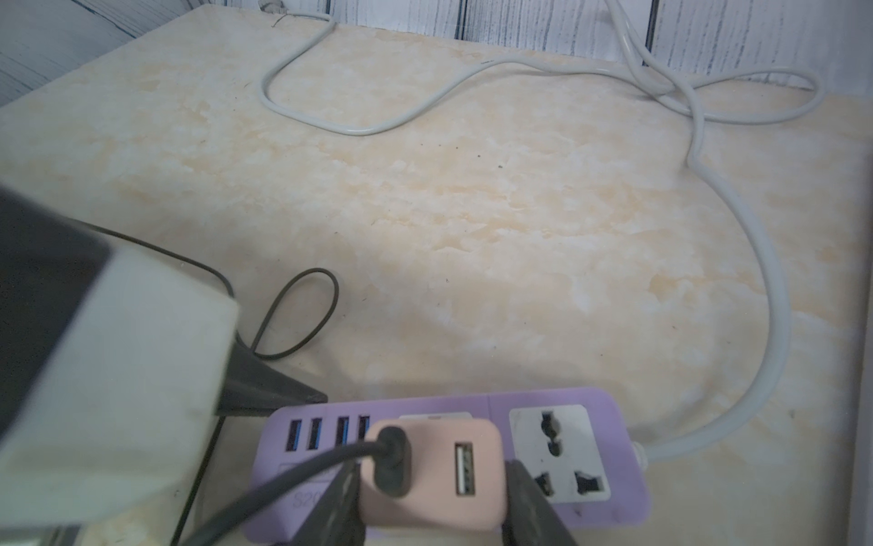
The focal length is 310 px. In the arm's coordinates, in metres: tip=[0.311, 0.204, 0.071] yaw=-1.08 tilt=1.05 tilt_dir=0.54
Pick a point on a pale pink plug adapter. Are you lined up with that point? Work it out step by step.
Pale pink plug adapter: pixel (456, 497)
Where the gripper would land, going straight down: (433, 461)
Offset right in the image ~ 0.007 m
Offset up in the image ~ -0.010 m
Image right, in the arm's axes = (cos(yaw), sin(yaw)) = (cos(-1.08), sin(-1.08)) = (0.471, -0.882)
Image up, in the arm's axes = (-sin(yaw), cos(yaw)) = (0.882, 0.471)
Move = offset right * image right + offset up * image up = 0.007 * (0.471, -0.882) + (-0.010) * (0.882, 0.471) = (-0.006, -0.011) m
Target = tip + move = (0.311, 0.204) + (-0.006, -0.011) = (0.305, 0.193) m
Length of the move = sqrt((-0.006)**2 + (-0.011)**2) = 0.013 m
Lined up (within 0.02 m)? 0.013 < 0.02, so yes
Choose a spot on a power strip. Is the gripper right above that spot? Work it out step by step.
Power strip: pixel (562, 427)
Where the gripper would land, going straight down: (433, 461)
Offset right in the image ~ 0.047 m
Offset up in the image ~ 0.012 m
Image right, in the arm's axes = (cos(yaw), sin(yaw)) = (cos(-1.08), sin(-1.08)) = (0.471, -0.882)
Image up, in the arm's axes = (-sin(yaw), cos(yaw)) = (0.882, 0.471)
Move = offset right * image right + offset up * image up = 0.047 * (0.471, -0.882) + 0.012 * (0.882, 0.471) = (0.033, -0.036) m
Target = tip + move = (0.311, 0.204) + (0.033, -0.036) = (0.344, 0.168) m
Length of the move = sqrt(0.033**2 + (-0.036)**2) = 0.049 m
Lined up (within 0.02 m)? 0.049 >= 0.02, so no
